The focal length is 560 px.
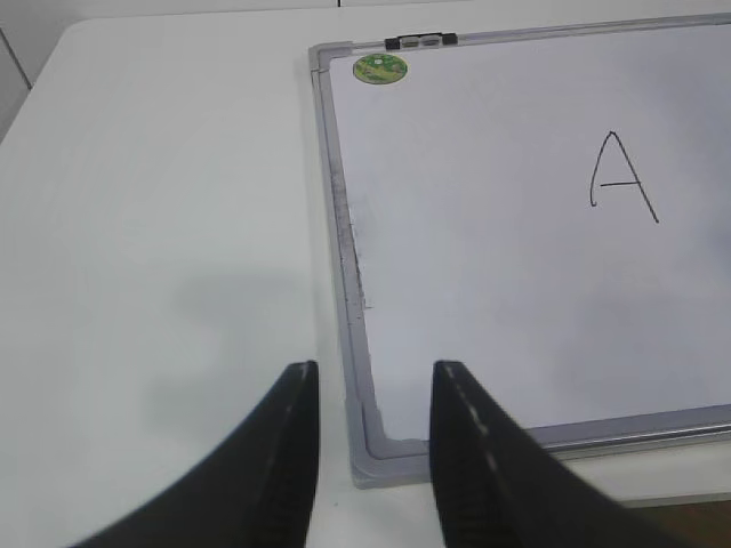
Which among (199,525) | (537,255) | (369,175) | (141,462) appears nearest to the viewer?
(199,525)

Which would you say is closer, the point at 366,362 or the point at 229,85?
the point at 366,362

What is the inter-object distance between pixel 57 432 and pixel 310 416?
305mm

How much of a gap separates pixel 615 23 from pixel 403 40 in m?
0.22

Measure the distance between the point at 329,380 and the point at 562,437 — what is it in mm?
140

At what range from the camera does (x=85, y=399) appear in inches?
13.79

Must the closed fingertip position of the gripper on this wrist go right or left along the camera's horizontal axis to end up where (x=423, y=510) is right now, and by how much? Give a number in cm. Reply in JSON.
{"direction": "right", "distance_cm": 2.8}

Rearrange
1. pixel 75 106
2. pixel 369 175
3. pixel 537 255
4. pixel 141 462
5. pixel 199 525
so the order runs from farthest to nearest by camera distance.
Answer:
pixel 75 106 → pixel 369 175 → pixel 537 255 → pixel 141 462 → pixel 199 525

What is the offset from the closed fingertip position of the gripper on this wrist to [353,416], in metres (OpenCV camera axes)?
(-0.010, 0.060, 0.216)

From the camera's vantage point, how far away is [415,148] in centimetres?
48.4

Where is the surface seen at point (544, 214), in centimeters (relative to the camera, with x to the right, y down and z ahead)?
(13.7, -3.2, 43.2)

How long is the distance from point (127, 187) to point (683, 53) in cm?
53.9

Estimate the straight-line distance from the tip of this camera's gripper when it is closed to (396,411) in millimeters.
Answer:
225

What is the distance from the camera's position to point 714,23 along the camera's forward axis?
1.952 ft

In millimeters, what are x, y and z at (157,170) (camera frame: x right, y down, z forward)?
(-177, -73, 480)

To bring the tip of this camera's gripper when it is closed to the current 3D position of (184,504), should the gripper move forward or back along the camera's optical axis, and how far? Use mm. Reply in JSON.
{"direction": "back", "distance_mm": 51}

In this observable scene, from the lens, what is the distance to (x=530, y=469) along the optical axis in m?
0.08

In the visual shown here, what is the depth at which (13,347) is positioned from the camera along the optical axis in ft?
1.23

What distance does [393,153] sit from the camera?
1.580ft

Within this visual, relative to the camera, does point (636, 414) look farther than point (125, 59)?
No

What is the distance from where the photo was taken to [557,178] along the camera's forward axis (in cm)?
45.5

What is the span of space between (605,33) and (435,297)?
0.39m

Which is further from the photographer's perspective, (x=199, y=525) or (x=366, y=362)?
(x=366, y=362)

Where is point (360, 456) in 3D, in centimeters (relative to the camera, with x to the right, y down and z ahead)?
(-0.3, 11.4, 32.0)

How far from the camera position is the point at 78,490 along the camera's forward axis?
315 mm

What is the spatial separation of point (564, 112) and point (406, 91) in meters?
0.15

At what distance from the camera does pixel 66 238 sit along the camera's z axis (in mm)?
435
